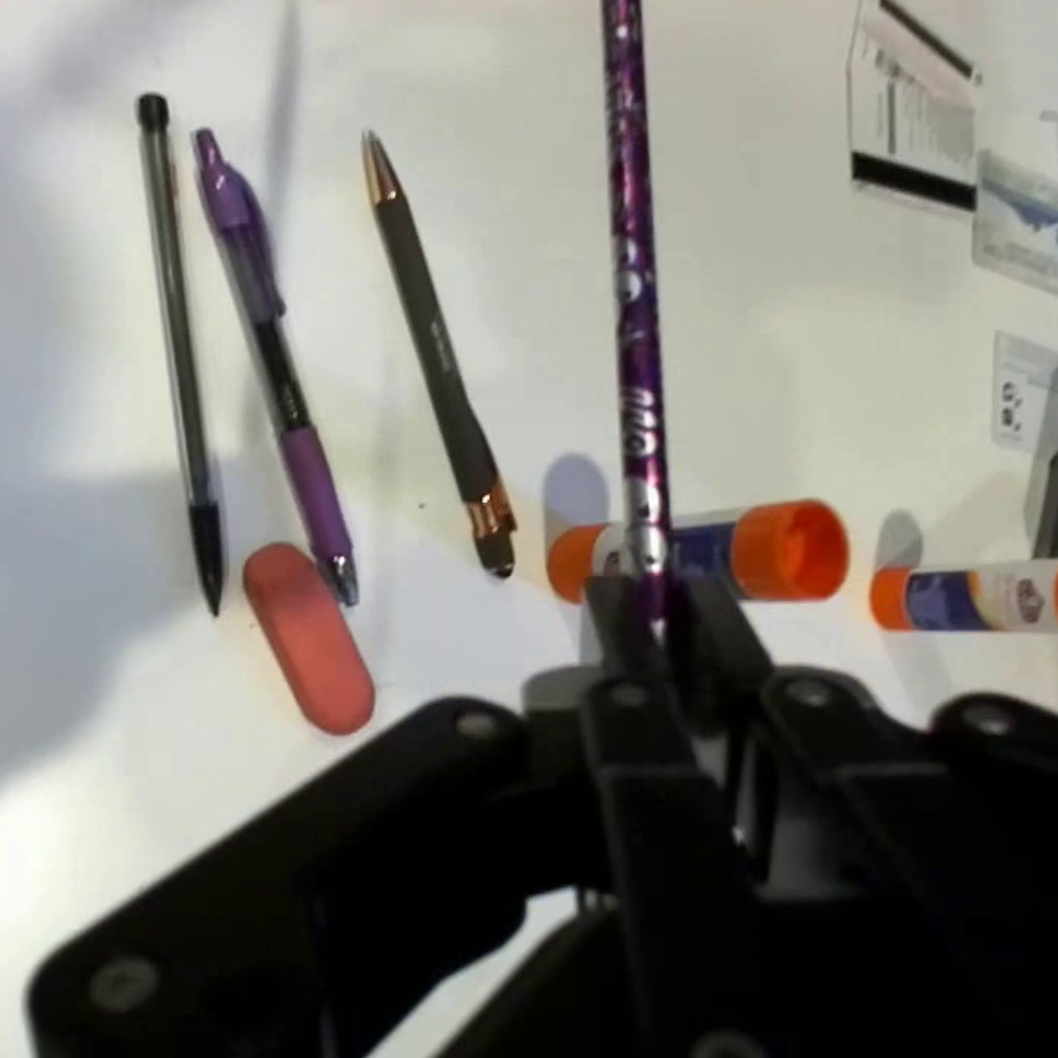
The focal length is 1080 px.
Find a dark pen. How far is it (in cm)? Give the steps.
Position in the image: (440, 351)
Edge pixels: (372, 133), (508, 577)
Size in pixels = √((508 − 372)² + (577 − 133)²) = 464 px
Actual size ≈ 14.7 cm
Depth = focal length × actual size / size in pixels = 1080 × 14.7 / 464 = 34.2 cm
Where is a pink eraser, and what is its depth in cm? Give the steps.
Position in the image: (307, 639)
Edge pixels: (273, 656), (345, 621)
Size in pixels = √((345 − 273)² + (656 − 621)²) = 80 px
Actual size ≈ 2.2 cm
Depth = focal length × actual size / size in pixels = 1080 × 2.2 / 80 = 29.7 cm
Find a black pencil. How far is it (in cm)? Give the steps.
Position in the image: (175, 325)
Edge pixels: (149, 93), (216, 615)
Size in pixels = √((216 − 149)² + (615 − 93)²) = 526 px
Actual size ≈ 14.7 cm
Depth = focal length × actual size / size in pixels = 1080 × 14.7 / 526 = 30.2 cm
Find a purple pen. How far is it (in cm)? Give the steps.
Position in the image: (269, 351)
Edge pixels: (208, 129), (356, 603)
Size in pixels = √((356 − 208)² + (603 − 129)²) = 497 px
Actual size ≈ 14.3 cm
Depth = focal length × actual size / size in pixels = 1080 × 14.3 / 497 = 31.1 cm
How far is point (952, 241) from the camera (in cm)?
49.6
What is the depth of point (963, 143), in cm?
50.4
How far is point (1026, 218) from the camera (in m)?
0.527
